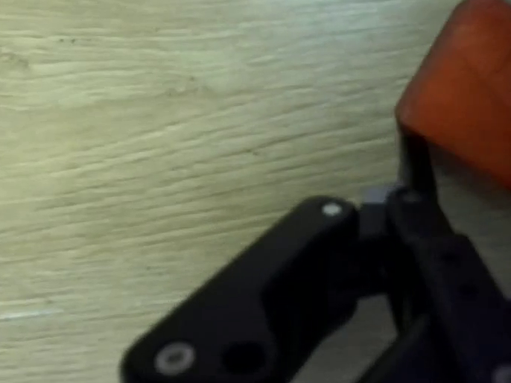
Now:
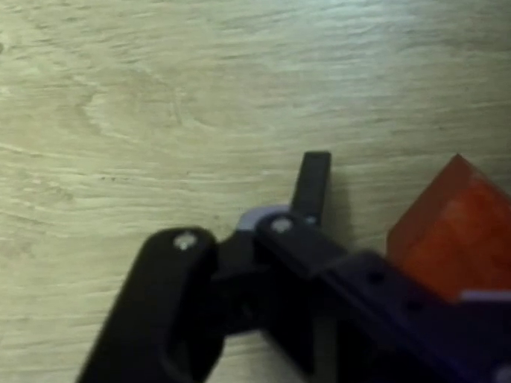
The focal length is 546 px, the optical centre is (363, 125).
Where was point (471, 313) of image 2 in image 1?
on the gripper
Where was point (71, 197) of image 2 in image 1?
[26, 63]
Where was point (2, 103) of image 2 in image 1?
out of view
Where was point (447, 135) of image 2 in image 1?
out of view
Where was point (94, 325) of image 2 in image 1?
[63, 208]
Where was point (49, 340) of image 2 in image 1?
[12, 227]
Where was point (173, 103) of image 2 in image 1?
out of view
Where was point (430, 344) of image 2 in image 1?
on the gripper
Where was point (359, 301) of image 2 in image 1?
on the gripper
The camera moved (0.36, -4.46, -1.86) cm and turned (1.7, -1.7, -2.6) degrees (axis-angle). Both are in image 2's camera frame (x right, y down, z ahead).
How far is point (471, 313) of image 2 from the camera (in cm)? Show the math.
In image 1: it moves with the camera, so can't triangulate
Estimated depth ≈ 8.6 cm
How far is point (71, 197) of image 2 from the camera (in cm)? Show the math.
In image 1: (26, 63)
Lens distortion: small
Corrected for the turn = (26, 63) rotated by (-1.7, 1.7, 2.6) degrees = (52, 66)
Parallax in y = 66 - 197 = -131 px
Pixels from centre = 66 - 125 = -59 px
Depth = (focal length · move down - pixels from centre · move ahead) / parallax = (546 · (-4.46) - (-59) · (-1.86)) / (-131) = (-2435.16 - 109.74) / (-131) = -2544.9 / (-131) = 19.4 cm
